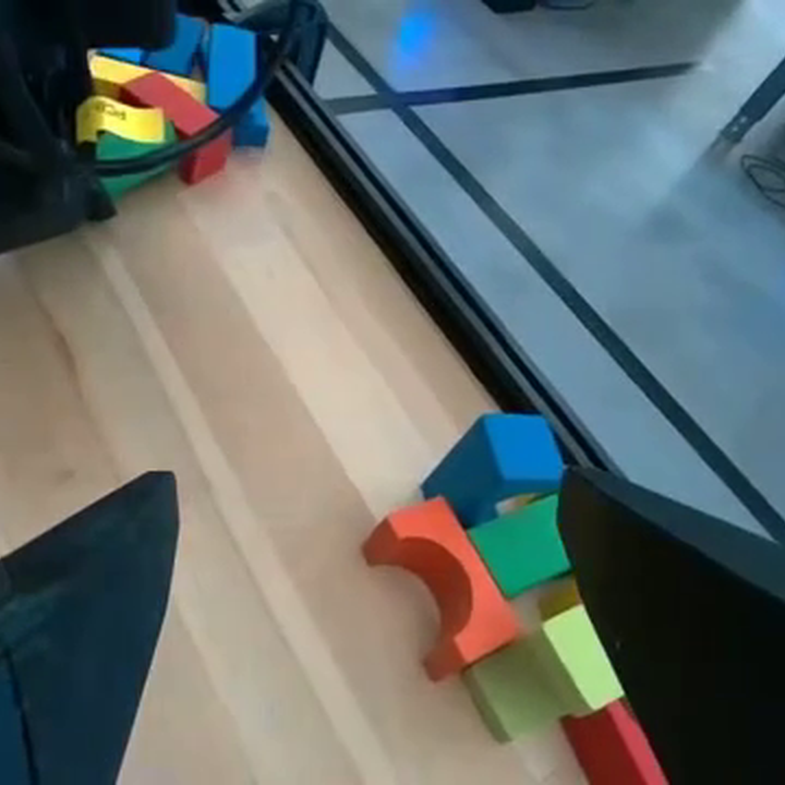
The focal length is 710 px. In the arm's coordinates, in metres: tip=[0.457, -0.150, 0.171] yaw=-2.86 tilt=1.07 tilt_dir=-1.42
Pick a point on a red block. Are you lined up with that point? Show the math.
Red block: pixel (149, 90)
Going straight down, the gripper lands at: (202, 753)
Error right in the picture: about -0.066 m
Error up in the picture: about 0.323 m
Picture right, in the arm's axes = (cos(yaw), sin(yaw)) = (cos(-2.86), sin(-2.86)) = (-0.961, -0.278)
Picture up, in the arm's axes = (-sin(yaw), cos(yaw)) = (0.278, -0.961)
Move = error right * picture right + error up * picture up = -0.066 * (-0.961, -0.278) + 0.323 * (0.278, -0.961) = (0.153, -0.292) m
Goal = tip + move = (0.457, -0.150) + (0.153, -0.292) = (0.610, -0.442) m
Distance to move = sqrt(0.153^2 + (-0.292)^2) = 0.330 m
Lined up (within 0.02 m)? 0.330 >= 0.02, so no
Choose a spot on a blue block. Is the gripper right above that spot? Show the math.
Blue block: pixel (502, 465)
Going straight down, the gripper lands at: (202, 753)
Error right in the picture: about 0.098 m
Error up in the picture: about 0.093 m
Picture right, in the arm's axes = (cos(yaw), sin(yaw)) = (cos(-2.86), sin(-2.86)) = (-0.961, -0.278)
Picture up, in the arm's axes = (-sin(yaw), cos(yaw)) = (0.278, -0.961)
Move = error right * picture right + error up * picture up = 0.098 * (-0.961, -0.278) + 0.093 * (0.278, -0.961) = (-0.068, -0.117) m
Goal = tip + move = (0.457, -0.150) + (-0.068, -0.117) = (0.389, -0.267) m
Distance to move = sqrt((-0.068)^2 + (-0.117)^2) = 0.135 m
Lined up (within 0.02 m)? 0.135 >= 0.02, so no
